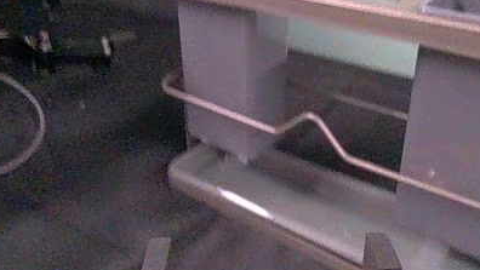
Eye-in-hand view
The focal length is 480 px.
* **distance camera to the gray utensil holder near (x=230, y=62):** 11 in
